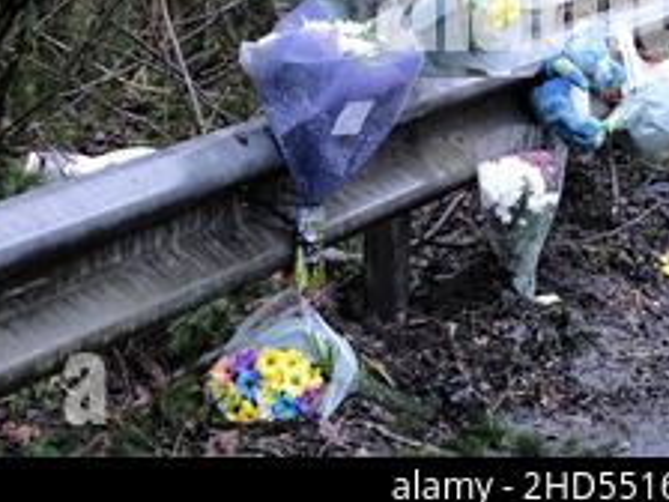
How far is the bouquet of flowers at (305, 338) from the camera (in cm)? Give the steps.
Edge pixels: (246, 319), (355, 387)
Real size ≈ 27.8 cm
Size in the image = √((355 - 246)² + (387 - 319)²) = 128 px
Focal length ≈ 1760 px
Distance from the camera = focal length · real size / size in the image = 1760 · 27.8 / 128 = 382.2 cm
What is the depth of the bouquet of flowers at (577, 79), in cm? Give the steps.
Edge pixels: (605, 24), (551, 131)
Real size ≈ 34.2 cm
Size in the image = √((605 - 551)² + (131 - 24)²) = 120 px
Distance from the camera = focal length · real size / size in the image = 1760 · 34.2 / 120 = 501.6 cm
